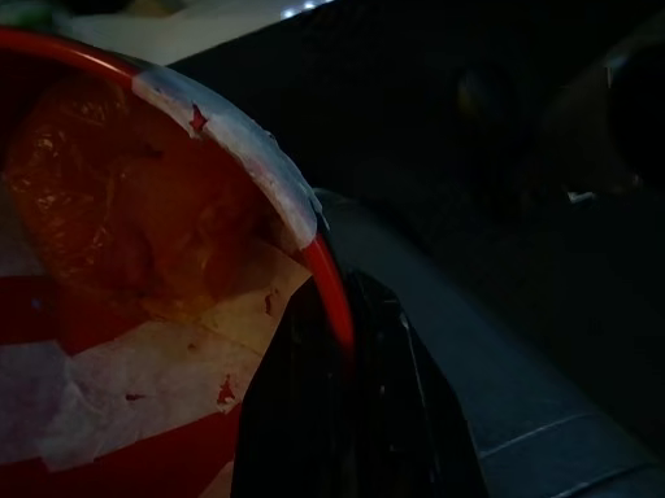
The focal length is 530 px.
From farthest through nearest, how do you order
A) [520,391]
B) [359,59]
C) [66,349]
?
[359,59]
[66,349]
[520,391]

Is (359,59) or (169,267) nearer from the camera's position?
(169,267)

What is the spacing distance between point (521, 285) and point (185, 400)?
1.920 feet

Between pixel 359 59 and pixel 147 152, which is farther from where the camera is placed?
pixel 359 59

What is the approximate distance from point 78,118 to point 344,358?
8.3cm

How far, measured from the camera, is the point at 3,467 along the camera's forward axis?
130 millimetres

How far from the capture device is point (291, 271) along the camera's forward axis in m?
0.13

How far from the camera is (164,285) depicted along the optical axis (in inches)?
5.39

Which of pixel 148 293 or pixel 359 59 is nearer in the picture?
pixel 148 293

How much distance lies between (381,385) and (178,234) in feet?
0.24

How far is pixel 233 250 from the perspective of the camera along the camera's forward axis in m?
0.13

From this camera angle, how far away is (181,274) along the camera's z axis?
0.14m

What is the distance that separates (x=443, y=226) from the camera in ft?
2.13

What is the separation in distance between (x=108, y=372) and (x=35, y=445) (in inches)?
1.00

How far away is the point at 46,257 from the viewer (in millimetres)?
132

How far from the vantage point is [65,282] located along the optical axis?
0.14 meters

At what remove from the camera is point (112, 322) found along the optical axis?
0.15m

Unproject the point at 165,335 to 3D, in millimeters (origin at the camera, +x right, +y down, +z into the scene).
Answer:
(-48, 25, 151)

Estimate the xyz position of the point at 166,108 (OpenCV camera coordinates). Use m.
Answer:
(-0.023, -0.019, 0.070)

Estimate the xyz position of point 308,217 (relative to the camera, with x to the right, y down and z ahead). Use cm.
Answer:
(-0.4, -0.5, 7.9)

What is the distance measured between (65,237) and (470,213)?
575 mm

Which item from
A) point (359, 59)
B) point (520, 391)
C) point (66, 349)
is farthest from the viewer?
point (359, 59)

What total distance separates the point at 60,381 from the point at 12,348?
0.64 inches
